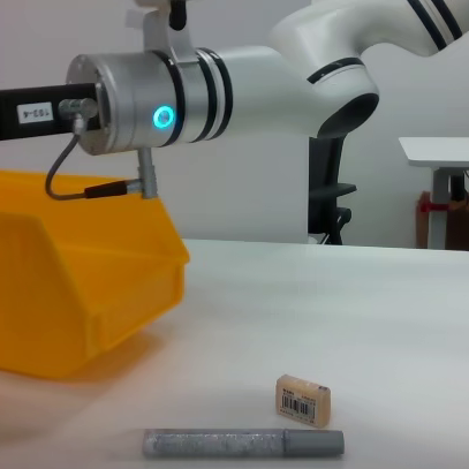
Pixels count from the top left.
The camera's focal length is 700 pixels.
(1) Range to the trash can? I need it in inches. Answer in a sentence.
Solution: From the look of it, the trash can is 17.9 inches from the camera.
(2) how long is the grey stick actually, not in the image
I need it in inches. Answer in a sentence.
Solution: A ruler laid along the grey stick would read about 4.3 inches.
